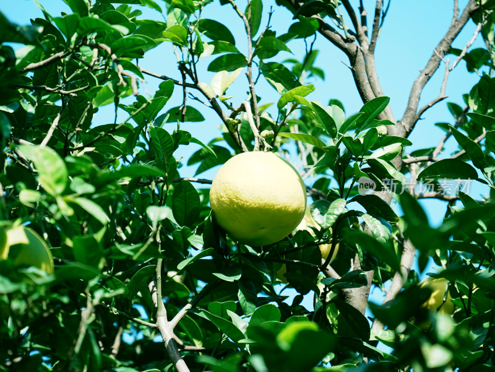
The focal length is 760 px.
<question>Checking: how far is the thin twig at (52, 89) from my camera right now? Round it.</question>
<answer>111 cm</answer>
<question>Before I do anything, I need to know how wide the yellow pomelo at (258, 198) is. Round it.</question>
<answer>14 cm</answer>
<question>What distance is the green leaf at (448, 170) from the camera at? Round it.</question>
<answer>128 cm</answer>
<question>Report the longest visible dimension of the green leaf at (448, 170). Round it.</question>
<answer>9 cm</answer>
